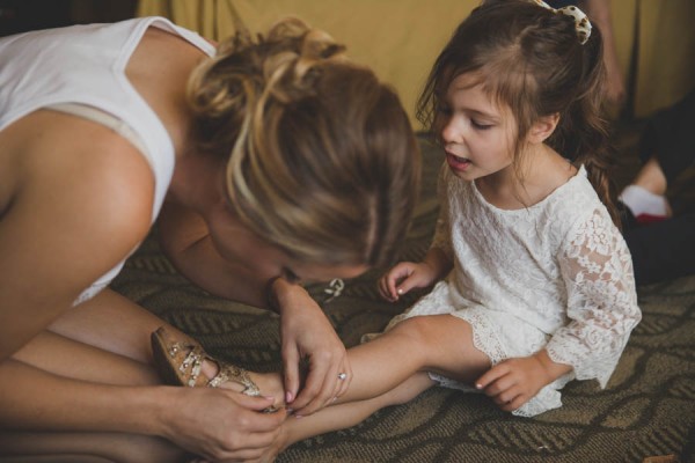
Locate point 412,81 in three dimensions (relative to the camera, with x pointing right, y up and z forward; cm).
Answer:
(22, 49, 255)

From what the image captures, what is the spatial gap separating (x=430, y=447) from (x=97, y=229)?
618mm

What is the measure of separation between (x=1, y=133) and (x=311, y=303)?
1.59ft

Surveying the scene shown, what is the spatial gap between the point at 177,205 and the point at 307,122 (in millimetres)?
532

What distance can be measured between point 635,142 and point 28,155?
2.17 meters

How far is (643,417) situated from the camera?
1234mm

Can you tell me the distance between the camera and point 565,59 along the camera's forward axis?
117 centimetres

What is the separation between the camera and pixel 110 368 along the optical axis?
1.02 meters

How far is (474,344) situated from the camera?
1223 mm

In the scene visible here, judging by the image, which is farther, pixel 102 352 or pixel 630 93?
pixel 630 93

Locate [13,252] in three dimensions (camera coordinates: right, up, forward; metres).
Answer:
(-0.33, -0.02, 0.76)

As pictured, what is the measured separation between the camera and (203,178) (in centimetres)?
92

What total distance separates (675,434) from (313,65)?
825mm

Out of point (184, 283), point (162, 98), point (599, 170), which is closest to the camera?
point (162, 98)

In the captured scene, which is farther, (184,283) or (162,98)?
(184,283)

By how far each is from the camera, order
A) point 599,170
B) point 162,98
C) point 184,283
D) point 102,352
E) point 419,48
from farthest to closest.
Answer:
point 419,48 → point 184,283 → point 599,170 → point 102,352 → point 162,98

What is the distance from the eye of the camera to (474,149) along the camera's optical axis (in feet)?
3.85

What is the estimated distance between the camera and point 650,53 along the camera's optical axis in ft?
9.03

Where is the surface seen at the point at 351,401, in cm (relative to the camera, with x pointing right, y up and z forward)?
(1, -25, 113)

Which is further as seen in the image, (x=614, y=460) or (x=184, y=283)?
(x=184, y=283)

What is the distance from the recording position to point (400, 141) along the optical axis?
805mm

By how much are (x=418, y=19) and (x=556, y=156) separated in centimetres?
136

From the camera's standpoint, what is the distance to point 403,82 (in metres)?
2.54
